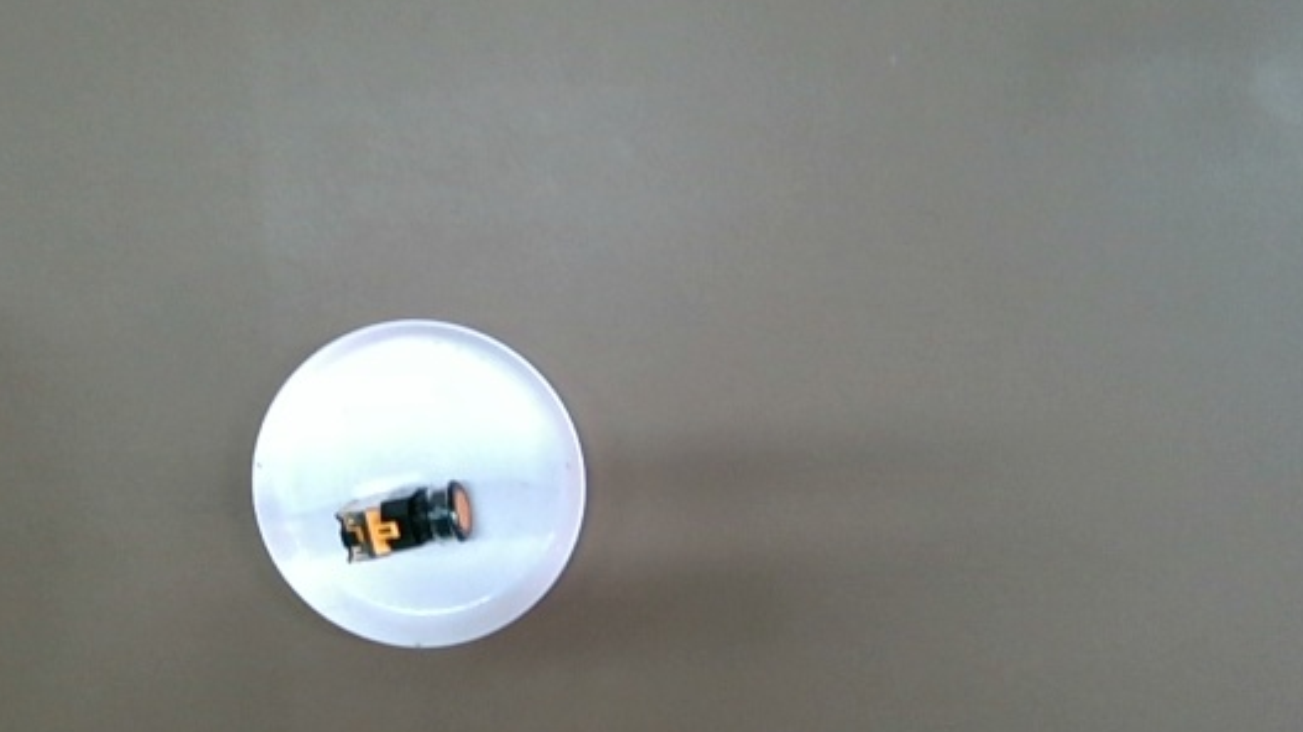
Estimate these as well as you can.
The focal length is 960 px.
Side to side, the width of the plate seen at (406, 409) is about 185 millimeters.
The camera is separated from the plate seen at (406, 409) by 542 millimeters.
